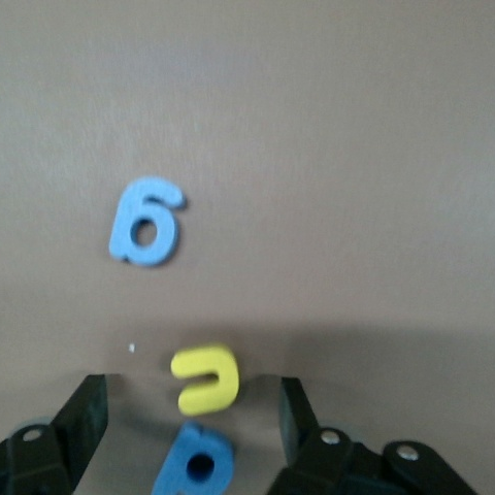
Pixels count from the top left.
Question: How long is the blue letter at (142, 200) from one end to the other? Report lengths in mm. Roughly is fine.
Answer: ~34 mm

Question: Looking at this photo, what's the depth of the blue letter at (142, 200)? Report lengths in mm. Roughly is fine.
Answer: ~152 mm

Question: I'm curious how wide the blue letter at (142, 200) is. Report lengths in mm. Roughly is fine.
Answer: ~24 mm

